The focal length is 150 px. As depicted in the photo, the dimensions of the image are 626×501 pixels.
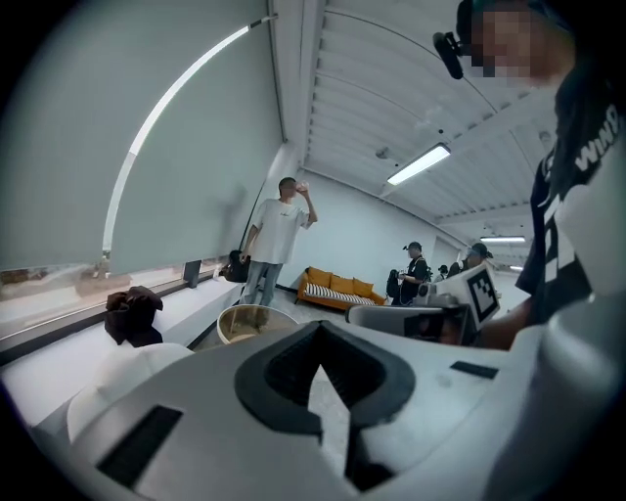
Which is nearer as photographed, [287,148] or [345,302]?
[287,148]

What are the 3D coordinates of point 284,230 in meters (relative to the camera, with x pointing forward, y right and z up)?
(1.438, -0.316, 0.185)

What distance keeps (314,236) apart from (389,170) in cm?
199.5

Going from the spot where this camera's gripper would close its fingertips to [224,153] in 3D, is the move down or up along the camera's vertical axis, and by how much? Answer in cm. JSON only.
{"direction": "up", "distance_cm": 79.9}

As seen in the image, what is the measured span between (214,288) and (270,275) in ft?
1.963

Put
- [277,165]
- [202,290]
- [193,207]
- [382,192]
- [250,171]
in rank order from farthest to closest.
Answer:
[382,192] → [277,165] → [250,171] → [202,290] → [193,207]

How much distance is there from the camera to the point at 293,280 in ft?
10.302

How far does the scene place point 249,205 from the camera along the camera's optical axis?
1835 mm

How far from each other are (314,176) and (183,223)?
287.7 cm

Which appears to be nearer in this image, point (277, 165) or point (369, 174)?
point (277, 165)

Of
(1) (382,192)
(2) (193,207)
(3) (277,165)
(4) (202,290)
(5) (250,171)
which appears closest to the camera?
(2) (193,207)

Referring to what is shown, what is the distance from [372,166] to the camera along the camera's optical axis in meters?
2.509

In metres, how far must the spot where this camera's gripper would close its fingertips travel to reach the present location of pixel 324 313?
2.725

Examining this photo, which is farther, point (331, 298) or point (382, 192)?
point (382, 192)

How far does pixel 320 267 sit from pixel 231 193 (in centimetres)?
233.5

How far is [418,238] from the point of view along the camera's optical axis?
11.325 ft

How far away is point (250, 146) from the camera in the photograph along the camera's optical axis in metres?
1.236

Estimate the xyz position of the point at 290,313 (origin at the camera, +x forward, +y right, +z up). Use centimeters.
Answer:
(215.7, -38.6, -100.1)

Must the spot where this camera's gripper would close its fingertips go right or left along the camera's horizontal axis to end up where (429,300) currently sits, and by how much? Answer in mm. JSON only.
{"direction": "right", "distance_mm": 143}

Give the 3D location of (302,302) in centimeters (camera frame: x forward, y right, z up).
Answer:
(275.8, -25.7, -104.7)

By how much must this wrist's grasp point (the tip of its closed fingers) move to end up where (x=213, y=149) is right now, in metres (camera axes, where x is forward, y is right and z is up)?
(0.678, -0.719, 0.749)

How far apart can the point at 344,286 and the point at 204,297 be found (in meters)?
2.528

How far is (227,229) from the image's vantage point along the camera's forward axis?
1.443m

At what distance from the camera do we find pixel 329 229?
318.7 centimetres

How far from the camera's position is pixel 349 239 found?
3.250 metres

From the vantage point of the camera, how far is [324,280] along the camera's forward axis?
2999mm

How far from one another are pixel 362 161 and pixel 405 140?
3.164 ft
